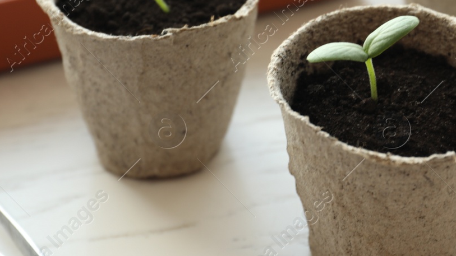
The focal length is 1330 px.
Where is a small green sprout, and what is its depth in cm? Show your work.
Position in the image: (369, 46)
Endpoints: (309, 61), (419, 23)
Span in pixels = sqrt((419 - 309)^2 + (61 - 23)^2) = 116 px
True span: about 3.8 cm
Distance from the camera = focal length * true span / span in pixels = 1330 * 3.8 / 116 = 43.6 cm
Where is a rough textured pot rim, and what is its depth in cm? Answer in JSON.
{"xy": [393, 158], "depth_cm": 41.1}
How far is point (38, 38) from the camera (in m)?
0.552
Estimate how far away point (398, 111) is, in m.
0.447
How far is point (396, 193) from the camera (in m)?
0.420
